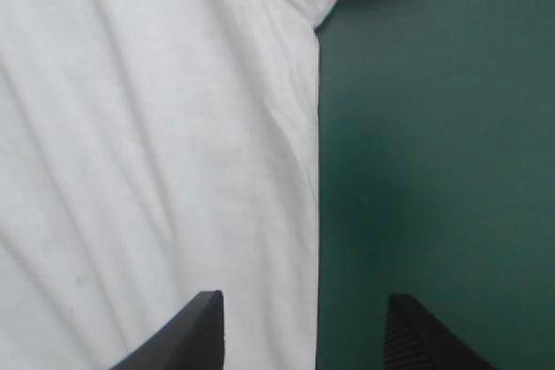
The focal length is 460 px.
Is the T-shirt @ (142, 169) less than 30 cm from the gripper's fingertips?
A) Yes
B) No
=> A) Yes
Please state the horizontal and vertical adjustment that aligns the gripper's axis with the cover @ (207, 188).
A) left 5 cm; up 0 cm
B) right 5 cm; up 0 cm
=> A) left 5 cm; up 0 cm
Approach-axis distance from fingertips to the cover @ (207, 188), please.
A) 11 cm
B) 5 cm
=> A) 11 cm
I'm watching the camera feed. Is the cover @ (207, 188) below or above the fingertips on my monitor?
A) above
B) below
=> A) above
